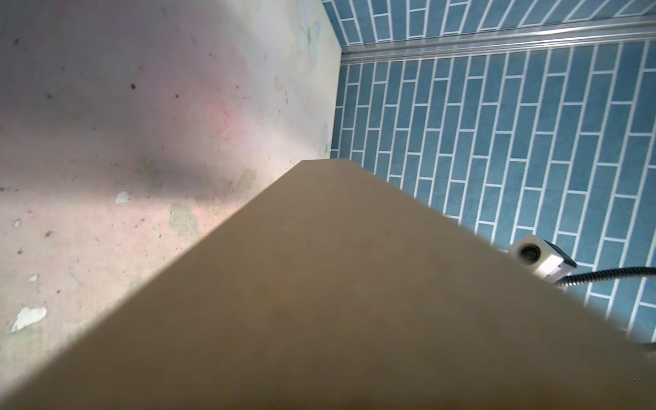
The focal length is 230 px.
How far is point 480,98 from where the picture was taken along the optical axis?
0.60 meters

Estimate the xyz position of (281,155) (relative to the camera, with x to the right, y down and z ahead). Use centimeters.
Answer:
(-7.0, -11.8, 43.0)

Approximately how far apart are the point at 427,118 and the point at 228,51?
1.851 feet

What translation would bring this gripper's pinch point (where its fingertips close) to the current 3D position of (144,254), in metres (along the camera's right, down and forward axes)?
(-0.168, -0.024, 0.128)

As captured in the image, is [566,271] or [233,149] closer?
[566,271]

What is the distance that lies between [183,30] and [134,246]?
20.2 cm

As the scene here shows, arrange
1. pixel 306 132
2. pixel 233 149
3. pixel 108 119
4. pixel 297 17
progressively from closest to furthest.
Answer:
pixel 108 119
pixel 233 149
pixel 297 17
pixel 306 132

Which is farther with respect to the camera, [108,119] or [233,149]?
[233,149]

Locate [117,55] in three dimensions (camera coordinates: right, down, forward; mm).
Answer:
(-159, -125, 183)

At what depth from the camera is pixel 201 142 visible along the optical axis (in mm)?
264

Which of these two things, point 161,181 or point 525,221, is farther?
point 525,221

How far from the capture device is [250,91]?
330 mm

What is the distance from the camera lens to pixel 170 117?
22.8cm

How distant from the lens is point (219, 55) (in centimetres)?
27.1

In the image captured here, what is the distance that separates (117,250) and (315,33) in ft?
1.70

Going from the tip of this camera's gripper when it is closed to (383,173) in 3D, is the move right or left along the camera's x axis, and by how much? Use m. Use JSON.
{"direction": "right", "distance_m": 0.197}

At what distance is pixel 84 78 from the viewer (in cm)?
16.6

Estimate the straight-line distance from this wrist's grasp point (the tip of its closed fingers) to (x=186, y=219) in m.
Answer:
0.23

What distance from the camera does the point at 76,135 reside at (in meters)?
0.17

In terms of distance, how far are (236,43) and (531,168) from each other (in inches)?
27.67

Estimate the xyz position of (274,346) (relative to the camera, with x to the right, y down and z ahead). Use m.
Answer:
(-0.007, 0.019, 0.038)

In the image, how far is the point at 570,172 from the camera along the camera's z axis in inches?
21.66

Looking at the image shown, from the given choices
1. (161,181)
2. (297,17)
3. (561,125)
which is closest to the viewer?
(161,181)

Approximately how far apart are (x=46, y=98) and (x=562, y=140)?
0.87 metres

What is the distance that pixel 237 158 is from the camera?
12.68 inches

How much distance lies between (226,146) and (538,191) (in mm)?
723

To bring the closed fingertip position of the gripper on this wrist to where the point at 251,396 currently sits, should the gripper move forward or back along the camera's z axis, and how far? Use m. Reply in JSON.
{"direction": "back", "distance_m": 0.061}
